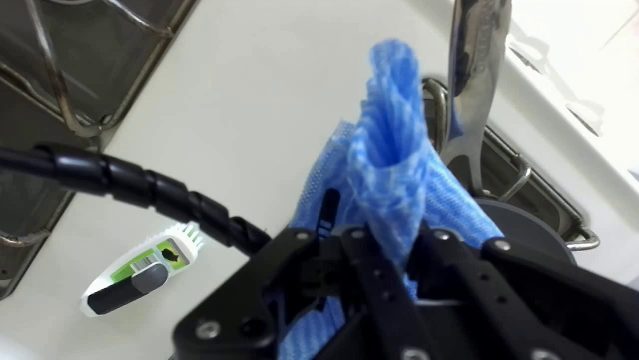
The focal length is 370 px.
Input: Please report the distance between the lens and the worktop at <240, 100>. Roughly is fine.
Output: Maybe 30 centimetres.
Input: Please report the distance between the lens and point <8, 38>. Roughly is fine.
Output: Maybe 29 centimetres.
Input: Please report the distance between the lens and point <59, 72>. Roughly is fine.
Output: Maybe 27 centimetres.
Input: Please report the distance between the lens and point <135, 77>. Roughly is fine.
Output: Maybe 30 centimetres.
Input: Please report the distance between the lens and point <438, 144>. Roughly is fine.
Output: Maybe 32 centimetres.
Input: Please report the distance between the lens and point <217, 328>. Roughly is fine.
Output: Maybe 8 centimetres.
